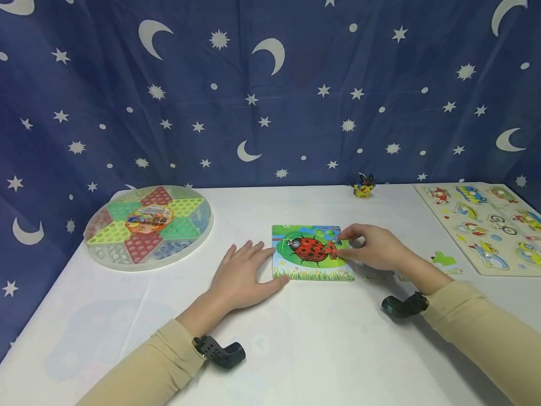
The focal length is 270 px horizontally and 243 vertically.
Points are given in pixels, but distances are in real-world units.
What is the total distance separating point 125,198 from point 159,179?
0.330ft

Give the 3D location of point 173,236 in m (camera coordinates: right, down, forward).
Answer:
(-0.205, 0.078, 0.554)

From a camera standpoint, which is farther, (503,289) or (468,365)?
(503,289)

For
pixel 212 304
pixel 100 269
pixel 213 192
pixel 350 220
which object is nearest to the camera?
pixel 212 304

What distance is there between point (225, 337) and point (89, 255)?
1.085 ft

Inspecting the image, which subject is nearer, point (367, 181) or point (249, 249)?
point (249, 249)

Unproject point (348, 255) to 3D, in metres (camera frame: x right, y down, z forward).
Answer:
(0.143, 0.109, 0.512)

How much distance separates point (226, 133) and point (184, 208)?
0.715 ft

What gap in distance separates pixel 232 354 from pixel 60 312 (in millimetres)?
312

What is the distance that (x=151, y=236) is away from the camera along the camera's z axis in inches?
21.56

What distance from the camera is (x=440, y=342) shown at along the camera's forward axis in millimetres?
421

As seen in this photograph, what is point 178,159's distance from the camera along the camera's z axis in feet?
2.159

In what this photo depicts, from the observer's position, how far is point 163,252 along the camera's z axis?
521mm

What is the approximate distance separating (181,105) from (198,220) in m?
0.277

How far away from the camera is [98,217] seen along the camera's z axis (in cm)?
59.7

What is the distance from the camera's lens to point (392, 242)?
46.3 centimetres

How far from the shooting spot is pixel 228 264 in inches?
18.62

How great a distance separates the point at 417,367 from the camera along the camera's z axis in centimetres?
39.5

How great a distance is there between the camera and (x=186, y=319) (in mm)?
374

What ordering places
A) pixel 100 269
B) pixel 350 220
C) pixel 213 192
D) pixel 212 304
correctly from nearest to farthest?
pixel 212 304 → pixel 100 269 → pixel 350 220 → pixel 213 192

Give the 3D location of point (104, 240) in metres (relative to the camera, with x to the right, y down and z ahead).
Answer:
(-0.347, 0.087, 0.534)

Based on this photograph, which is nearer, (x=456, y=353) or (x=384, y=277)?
(x=456, y=353)

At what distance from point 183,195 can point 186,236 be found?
0.500ft
